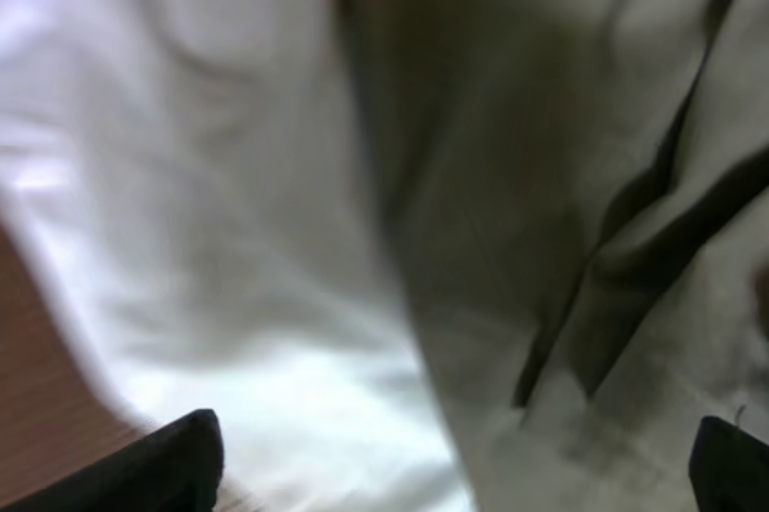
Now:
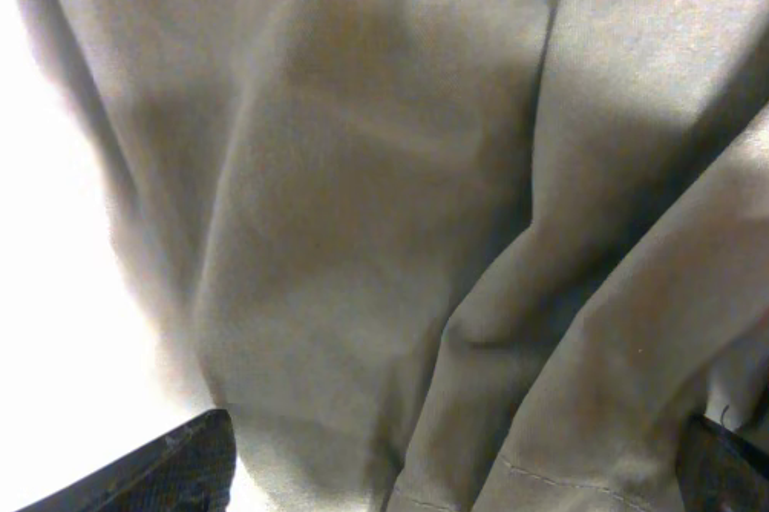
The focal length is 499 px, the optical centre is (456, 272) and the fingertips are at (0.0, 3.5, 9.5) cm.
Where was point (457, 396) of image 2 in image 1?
[595, 313]
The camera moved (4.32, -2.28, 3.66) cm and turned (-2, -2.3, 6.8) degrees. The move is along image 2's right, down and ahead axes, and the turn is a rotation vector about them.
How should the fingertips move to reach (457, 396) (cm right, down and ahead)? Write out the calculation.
In image 1: (595, 313)
Lens distortion: small
Corrected for the turn = (595, 313) rotated by (2, 2.3, -6.8) degrees = (619, 278)
Shift in x = 619 - 457 = 162 px
Pixels from centre = 619 - 456 = 163 px
Depth = (focal length * move right - pixels from centre * move ahead) / shift = (499 * 4.32 - 163 * 3.66) / 162 = (2155.68 - 596.58) / 162 = 1559.1 / 162 = 9.6 cm
Right of the camera = (x - centre x) * depth / focal length = (457 - 456) * 9.6 / 499 = 0.0 cm
Down from the camera = (y - centre y) * depth / focal length = (396 - 272) * 9.6 / 499 = 2.4 cm
Offset = (right, down, depth) - fingertips = (0.0, 2.4, 9.6) - (0.0, 3.5, 9.5) = (0.0, -1.1, 0.1) cm
Between the fingers? maybe
